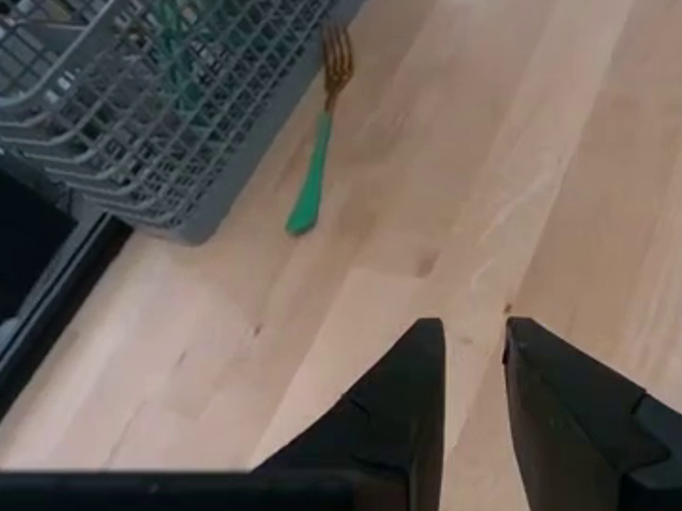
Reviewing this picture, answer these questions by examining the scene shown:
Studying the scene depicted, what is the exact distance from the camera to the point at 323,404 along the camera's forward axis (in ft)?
0.906

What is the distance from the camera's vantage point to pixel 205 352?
33.8 cm

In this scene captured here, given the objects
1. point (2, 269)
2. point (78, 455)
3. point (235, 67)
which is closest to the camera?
point (78, 455)

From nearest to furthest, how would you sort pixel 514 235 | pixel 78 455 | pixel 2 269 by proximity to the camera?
1. pixel 514 235
2. pixel 78 455
3. pixel 2 269

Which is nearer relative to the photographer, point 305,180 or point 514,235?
point 514,235

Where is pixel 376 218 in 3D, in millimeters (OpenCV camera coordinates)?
(20, -20, 328)

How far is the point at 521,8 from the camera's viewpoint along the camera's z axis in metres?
0.362

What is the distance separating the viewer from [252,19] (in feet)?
1.316

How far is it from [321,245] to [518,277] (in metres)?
0.118

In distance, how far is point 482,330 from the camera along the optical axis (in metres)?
0.254

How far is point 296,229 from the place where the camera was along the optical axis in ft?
1.169

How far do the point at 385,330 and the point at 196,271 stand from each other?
0.155 m

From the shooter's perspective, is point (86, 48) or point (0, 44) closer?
point (86, 48)

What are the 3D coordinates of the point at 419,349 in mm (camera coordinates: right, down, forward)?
(12, 14, 92)

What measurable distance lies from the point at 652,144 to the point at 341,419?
0.810 ft

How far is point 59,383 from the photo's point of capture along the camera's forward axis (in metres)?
0.402

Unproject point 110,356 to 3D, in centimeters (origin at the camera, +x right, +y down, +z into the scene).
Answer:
(-13.6, 6.1, 38.6)

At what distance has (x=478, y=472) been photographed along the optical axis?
0.222m

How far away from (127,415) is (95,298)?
0.123 metres

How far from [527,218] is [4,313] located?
7.849 feet

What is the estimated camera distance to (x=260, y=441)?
0.281 m

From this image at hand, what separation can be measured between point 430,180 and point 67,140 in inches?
7.49

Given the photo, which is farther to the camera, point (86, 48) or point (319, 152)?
point (319, 152)
